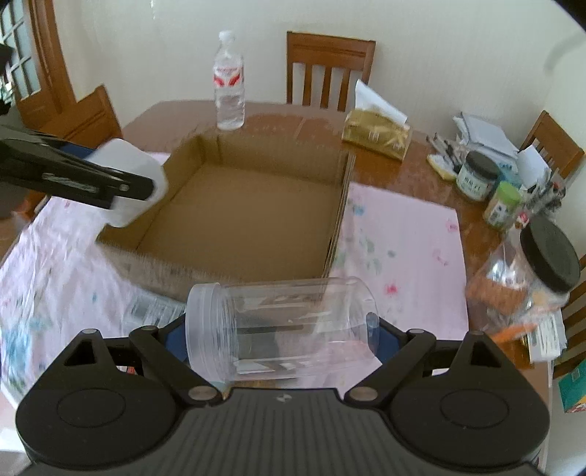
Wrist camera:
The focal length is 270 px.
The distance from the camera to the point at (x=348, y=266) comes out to three hundred twenty-nine millimetres.
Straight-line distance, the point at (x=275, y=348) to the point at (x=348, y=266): two hundred thirty-three millimetres.
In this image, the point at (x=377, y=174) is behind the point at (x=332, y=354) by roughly three hundred thirty-eight millimetres.
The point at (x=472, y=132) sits eight hundred fifty-three millimetres from the camera.
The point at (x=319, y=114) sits six hundred millimetres from the camera.
